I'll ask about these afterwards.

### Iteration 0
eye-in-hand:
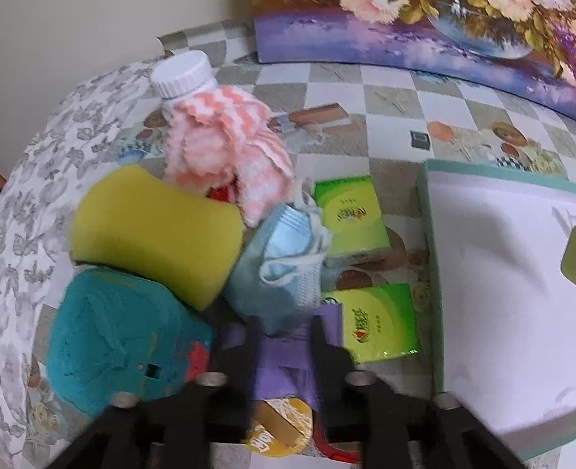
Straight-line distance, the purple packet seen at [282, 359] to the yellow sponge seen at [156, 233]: 9cm.
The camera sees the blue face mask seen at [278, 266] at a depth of 17cm.
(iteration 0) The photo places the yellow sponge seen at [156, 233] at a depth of 14cm.

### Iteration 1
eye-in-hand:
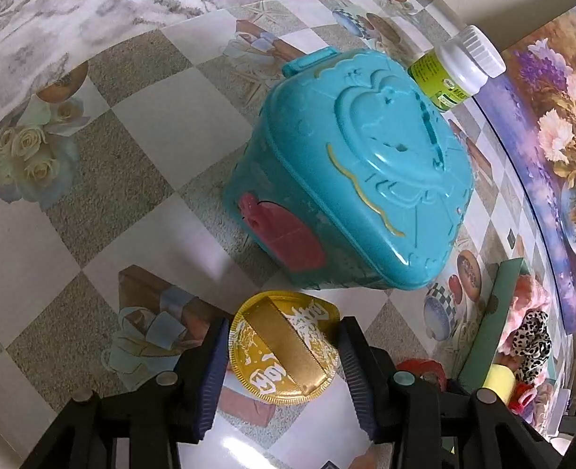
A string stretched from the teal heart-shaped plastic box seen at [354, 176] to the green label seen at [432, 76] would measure 22cm.
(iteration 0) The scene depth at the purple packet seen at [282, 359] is 13cm.
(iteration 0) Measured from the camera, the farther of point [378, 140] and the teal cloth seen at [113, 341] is point [378, 140].

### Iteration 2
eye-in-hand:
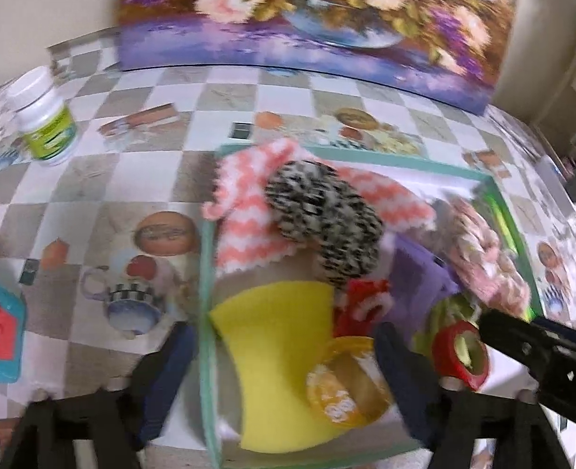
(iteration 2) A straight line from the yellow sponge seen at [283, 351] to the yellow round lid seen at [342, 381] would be 4cm long.
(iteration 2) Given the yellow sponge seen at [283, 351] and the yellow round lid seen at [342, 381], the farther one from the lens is the yellow sponge.
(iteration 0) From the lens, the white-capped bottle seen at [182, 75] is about 18cm away.
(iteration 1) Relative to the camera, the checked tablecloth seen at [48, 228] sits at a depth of 11cm.
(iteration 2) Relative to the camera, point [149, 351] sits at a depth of 17cm.
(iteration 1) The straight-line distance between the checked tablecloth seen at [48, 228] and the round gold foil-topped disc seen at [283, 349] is 13cm.
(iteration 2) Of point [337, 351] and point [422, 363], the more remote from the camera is point [337, 351].
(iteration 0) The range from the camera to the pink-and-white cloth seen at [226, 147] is 18cm.
